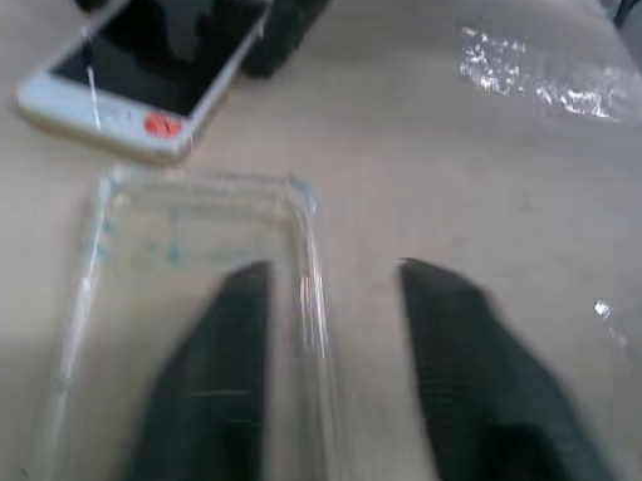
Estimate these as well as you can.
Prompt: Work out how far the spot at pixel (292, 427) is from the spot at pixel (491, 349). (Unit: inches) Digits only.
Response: 2.0

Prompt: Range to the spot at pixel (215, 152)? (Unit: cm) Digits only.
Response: 15.2

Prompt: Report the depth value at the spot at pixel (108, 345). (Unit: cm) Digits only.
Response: 10.7

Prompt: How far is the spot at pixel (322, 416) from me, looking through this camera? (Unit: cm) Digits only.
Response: 10.6

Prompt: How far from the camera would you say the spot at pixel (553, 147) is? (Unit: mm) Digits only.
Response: 187

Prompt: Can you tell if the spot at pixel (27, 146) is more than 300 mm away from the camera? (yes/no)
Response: No.

